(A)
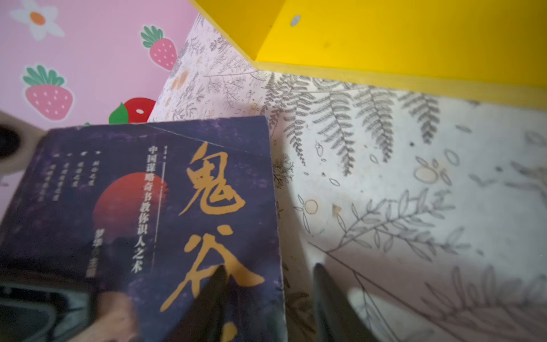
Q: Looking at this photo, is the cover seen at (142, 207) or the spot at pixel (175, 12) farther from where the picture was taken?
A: The spot at pixel (175, 12).
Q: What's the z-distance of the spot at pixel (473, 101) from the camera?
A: 79 millimetres.
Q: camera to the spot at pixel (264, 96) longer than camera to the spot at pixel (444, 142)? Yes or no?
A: Yes.
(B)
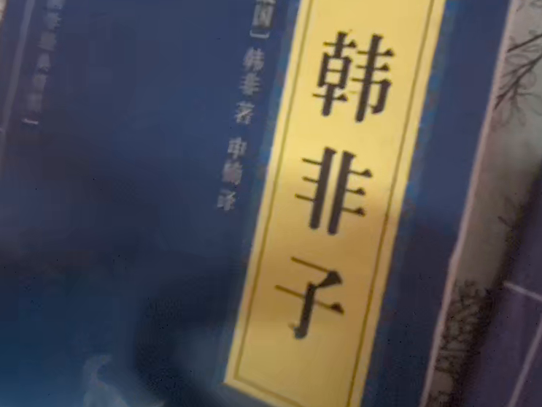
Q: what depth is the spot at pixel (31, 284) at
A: 136 millimetres.
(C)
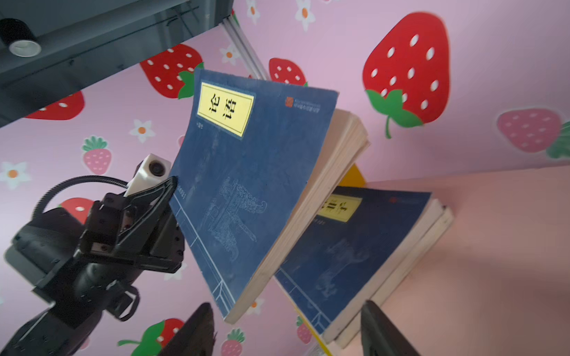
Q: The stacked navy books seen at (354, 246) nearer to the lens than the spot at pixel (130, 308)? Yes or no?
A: Yes.
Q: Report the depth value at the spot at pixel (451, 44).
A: 337 millimetres.
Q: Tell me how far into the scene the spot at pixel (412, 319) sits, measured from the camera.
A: 138 millimetres.
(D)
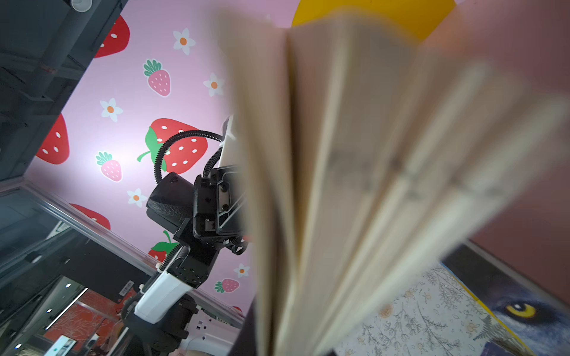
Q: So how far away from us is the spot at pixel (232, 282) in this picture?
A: 795 millimetres.
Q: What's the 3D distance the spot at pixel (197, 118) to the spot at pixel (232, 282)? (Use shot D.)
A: 594 millimetres.
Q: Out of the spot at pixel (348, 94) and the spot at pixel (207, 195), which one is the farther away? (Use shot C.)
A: The spot at pixel (348, 94).
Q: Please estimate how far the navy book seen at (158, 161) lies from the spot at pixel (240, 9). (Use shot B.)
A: 40 millimetres.
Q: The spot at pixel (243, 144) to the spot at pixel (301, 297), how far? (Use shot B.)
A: 35 millimetres.
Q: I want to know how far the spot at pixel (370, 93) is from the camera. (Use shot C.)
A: 493 millimetres.
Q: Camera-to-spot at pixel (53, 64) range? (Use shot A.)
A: 373 millimetres.
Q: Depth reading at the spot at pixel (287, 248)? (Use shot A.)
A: 113 millimetres.
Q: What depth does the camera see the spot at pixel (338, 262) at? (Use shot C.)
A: 194 millimetres.
